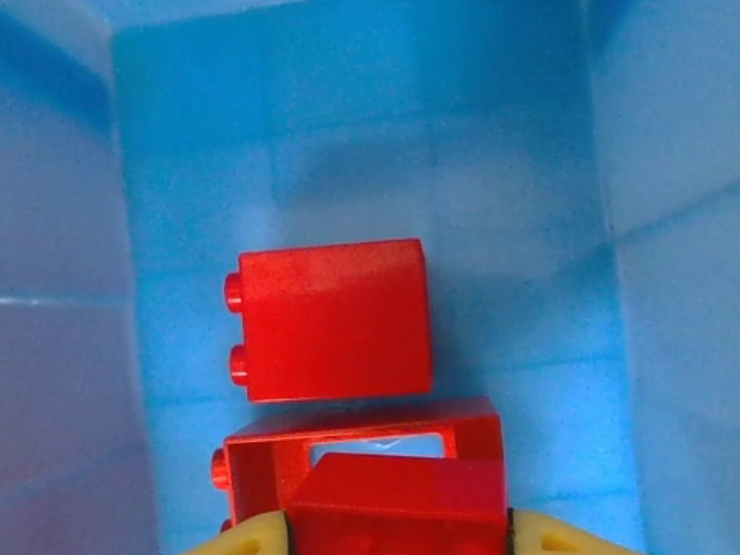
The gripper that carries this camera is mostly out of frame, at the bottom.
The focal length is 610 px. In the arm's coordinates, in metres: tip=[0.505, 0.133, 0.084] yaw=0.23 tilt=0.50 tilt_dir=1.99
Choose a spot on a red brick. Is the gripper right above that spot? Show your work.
Red brick: pixel (393, 512)
Going straight down, the gripper lands at: (398, 548)
Error right in the image ≈ 0.001 m
Error up in the image ≈ 0.009 m
Image right, in the arm's axes = (cos(yaw), sin(yaw)) = (cos(0.23), sin(0.23)) = (0.974, 0.228)
Image up, in the arm's axes = (-sin(yaw), cos(yaw)) = (-0.228, 0.974)
Move = error right × image right + error up × image up = 0.001 × (0.974, 0.228) + 0.009 × (-0.228, 0.974) = (-0.001, 0.009) m
Target = tip + move = (0.505, 0.133) + (-0.001, 0.009) = (0.504, 0.142) m
Distance to move = √((-0.001)² + 0.009²) = 0.009 m
Lined up (within 0.02 m)? 0.009 < 0.02, so yes
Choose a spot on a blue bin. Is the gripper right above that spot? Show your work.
Blue bin: pixel (354, 149)
Going straight down, the gripper lands at: (398, 548)
Error right in the image ≈ -0.014 m
Error up in the image ≈ 0.083 m
Image right, in the arm's axes = (cos(yaw), sin(yaw)) = (cos(0.23), sin(0.23)) = (0.974, 0.228)
Image up, in the arm's axes = (-sin(yaw), cos(yaw)) = (-0.228, 0.974)
Move = error right × image right + error up × image up = -0.014 × (0.974, 0.228) + 0.083 × (-0.228, 0.974) = (-0.033, 0.078) m
Target = tip + move = (0.505, 0.133) + (-0.033, 0.078) = (0.472, 0.211) m
Distance to move = √((-0.033)² + 0.078²) = 0.085 m
Lined up (within 0.02 m)? 0.085 ≥ 0.02, so no
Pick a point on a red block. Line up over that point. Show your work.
Red block: pixel (336, 319)
Going straight down, the gripper lands at: (398, 548)
Error right in the image ≈ -0.014 m
Error up in the image ≈ 0.037 m
Image right, in the arm's axes = (cos(yaw), sin(yaw)) = (cos(0.23), sin(0.23)) = (0.974, 0.228)
Image up, in the arm's axes = (-sin(yaw), cos(yaw)) = (-0.228, 0.974)
Move = error right × image right + error up × image up = -0.014 × (0.974, 0.228) + 0.037 × (-0.228, 0.974) = (-0.022, 0.033) m
Target = tip + move = (0.505, 0.133) + (-0.022, 0.033) = (0.483, 0.166) m
Distance to move = √((-0.022)² + 0.033²) = 0.040 m
Lined up already (within 0.02 m)? 0.040 ≥ 0.02, so no
